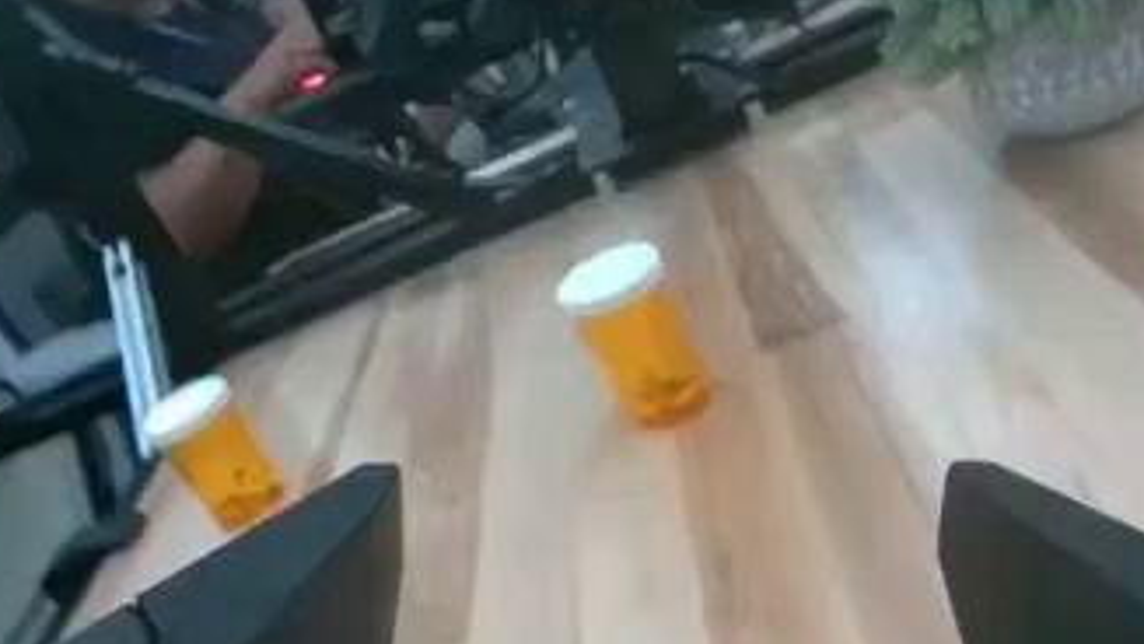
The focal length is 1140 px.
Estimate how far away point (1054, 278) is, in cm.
43.1
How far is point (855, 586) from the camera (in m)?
0.342
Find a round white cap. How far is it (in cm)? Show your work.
Location: (620, 271)
Endpoints: (562, 303), (659, 255)
Span in pixels = √((659 − 562)² + (303 − 255)²) = 108 px
Real span ≈ 4.3 cm
Depth = focal length × real span ÷ span in pixels = 1140 × 4.3 ÷ 108 = 45.4 cm
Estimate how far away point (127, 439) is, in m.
0.746
